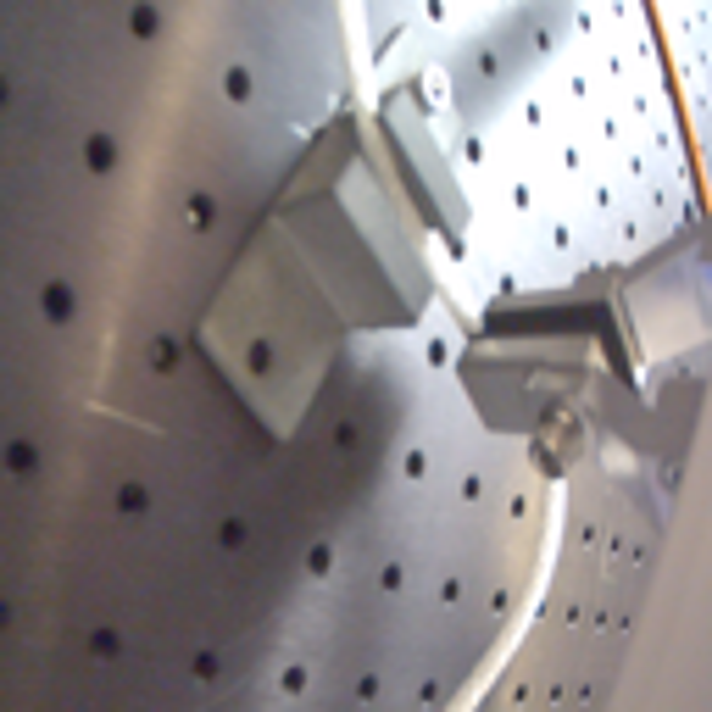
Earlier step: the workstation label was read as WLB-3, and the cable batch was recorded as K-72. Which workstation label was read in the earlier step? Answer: The workstation label was read as WLB-3.
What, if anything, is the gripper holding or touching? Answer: A white cable
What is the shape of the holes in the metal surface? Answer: Round
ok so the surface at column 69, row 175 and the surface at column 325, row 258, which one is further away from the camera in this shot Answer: The surface at column 325, row 258.
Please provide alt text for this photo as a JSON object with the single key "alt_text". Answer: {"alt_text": "A white cable running past grey metal fixtures on a perforated metal surface, viewed from a robot's wrist camera."}
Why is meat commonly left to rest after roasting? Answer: Resting allows the juices to redistribute, so that less liquid is lost when the meat is carved.
